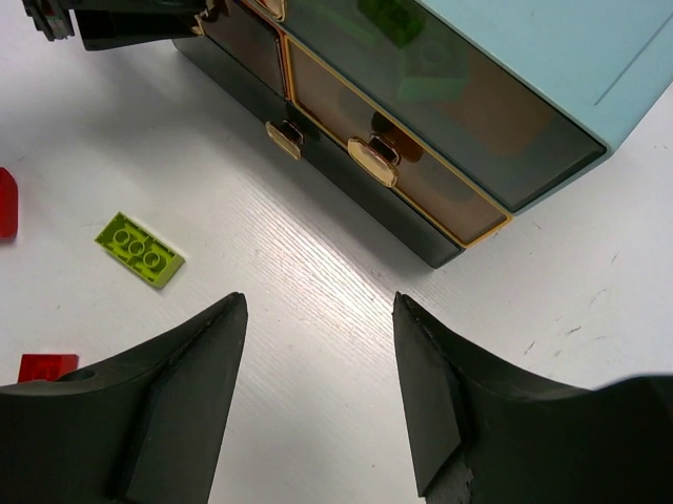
**For a loop over y counting up from 0 in top-left-origin pixel coordinates, which is reached first, the yellow-green lego @ 131,246 or the drawer knob @ 368,156?**
the drawer knob

**If you number the objects in this photo along a horizontal line so that the red lego @ 7,184 gets a smaller number than the yellow-green lego @ 131,246, do you start counting from the right or left?**
left

**If this photo were flipped upside down, would the drawer knob @ 368,156 appear above the yellow-green lego @ 131,246?**
no

**Pushing the red lego @ 7,184 leftward: does that bring it nearer the image centre?**
no

**In a horizontally flipped copy of this photo, which side would the yellow-green lego @ 131,246 be on compared with the drawer knob @ 368,156, left or right?**
right

**If an ultrasonic sensor beside the lens pinged both, which echo would return first: the drawer knob @ 368,156 or the red lego @ 7,184?**
the drawer knob

